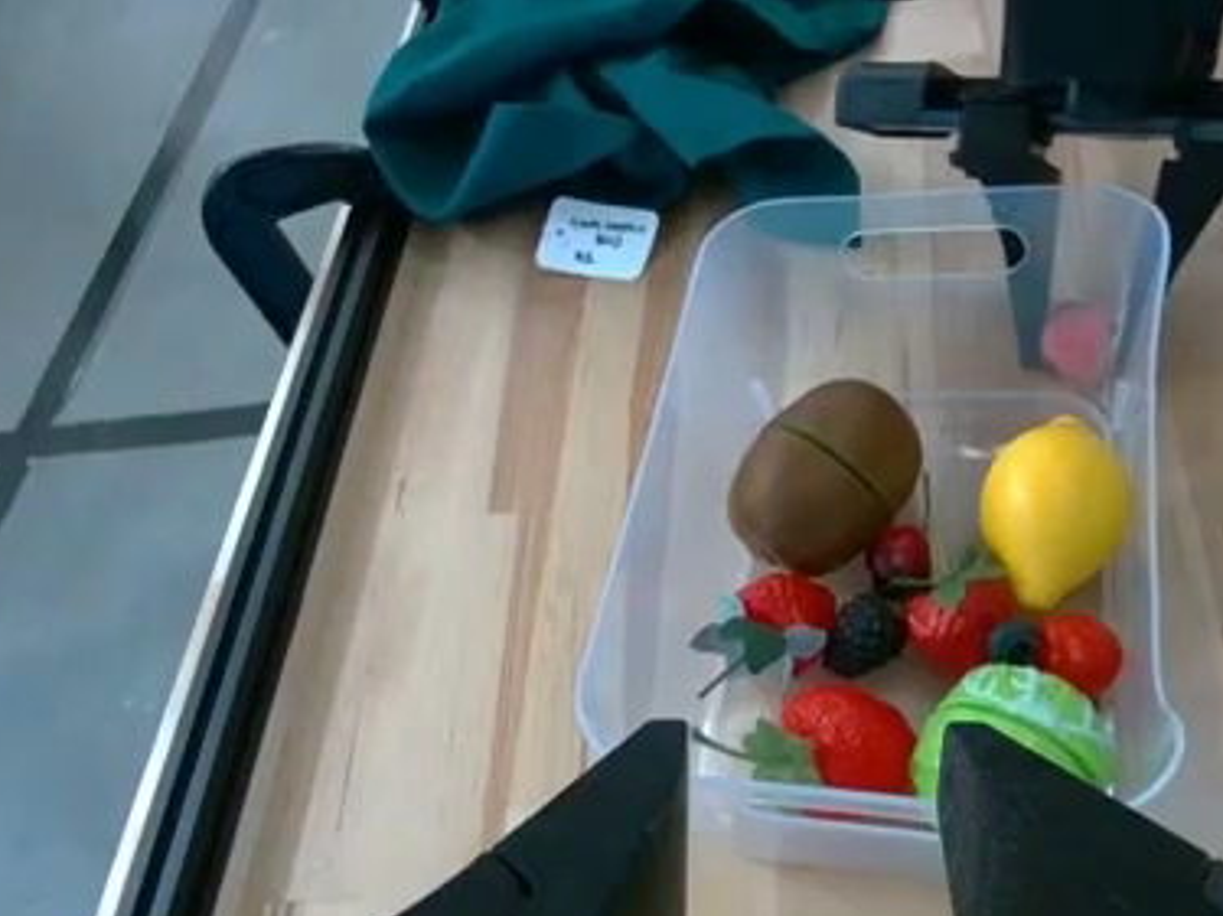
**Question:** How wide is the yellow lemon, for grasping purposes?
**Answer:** 4.3 cm

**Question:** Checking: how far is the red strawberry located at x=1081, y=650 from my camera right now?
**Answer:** 29.1 cm

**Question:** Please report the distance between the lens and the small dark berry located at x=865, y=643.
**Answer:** 31.3 cm

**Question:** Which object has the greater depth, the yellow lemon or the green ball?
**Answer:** The yellow lemon

